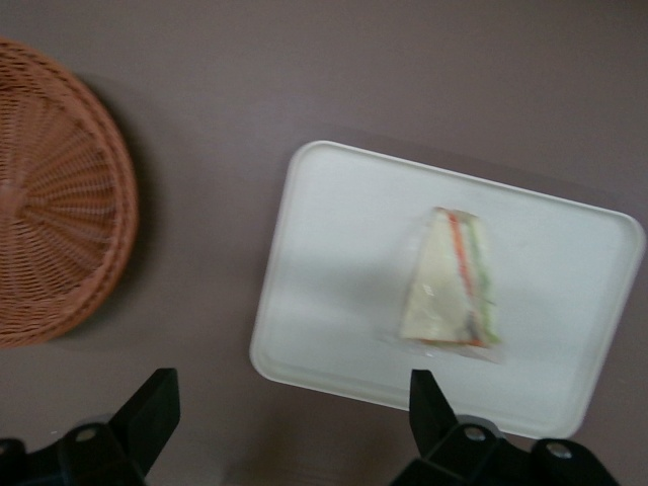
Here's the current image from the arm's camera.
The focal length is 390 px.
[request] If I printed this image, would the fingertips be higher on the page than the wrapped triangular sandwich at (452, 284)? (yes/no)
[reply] No
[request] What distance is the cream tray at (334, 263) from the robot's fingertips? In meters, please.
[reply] 0.258 meters
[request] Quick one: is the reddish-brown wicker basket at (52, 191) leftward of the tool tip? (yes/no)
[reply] Yes
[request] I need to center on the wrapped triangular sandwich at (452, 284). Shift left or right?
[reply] Right
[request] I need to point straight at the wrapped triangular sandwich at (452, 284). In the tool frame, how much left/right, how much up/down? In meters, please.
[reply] Right 0.148 meters and down 0.029 meters
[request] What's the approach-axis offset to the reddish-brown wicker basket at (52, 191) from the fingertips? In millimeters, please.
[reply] 256 millimeters
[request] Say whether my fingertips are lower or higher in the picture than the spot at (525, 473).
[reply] Higher
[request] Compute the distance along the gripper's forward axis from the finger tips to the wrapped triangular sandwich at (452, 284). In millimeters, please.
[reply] 255 millimeters
